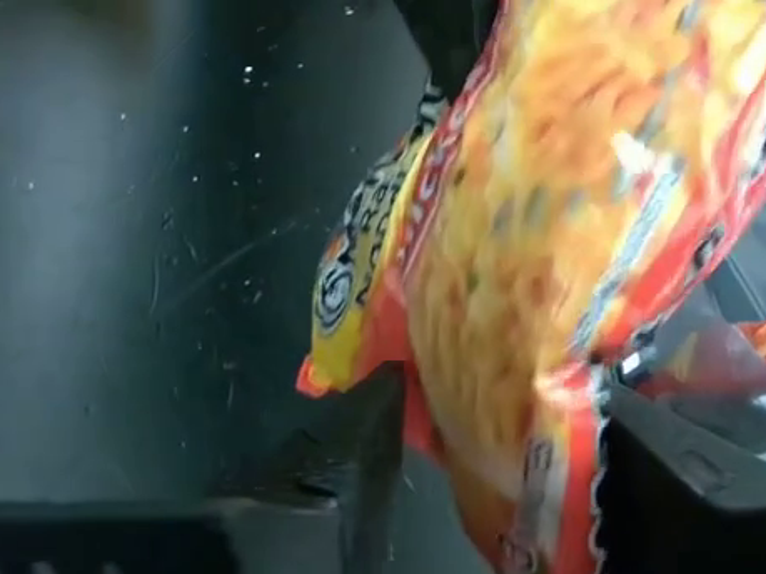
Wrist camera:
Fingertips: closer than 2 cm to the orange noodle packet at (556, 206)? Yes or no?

no

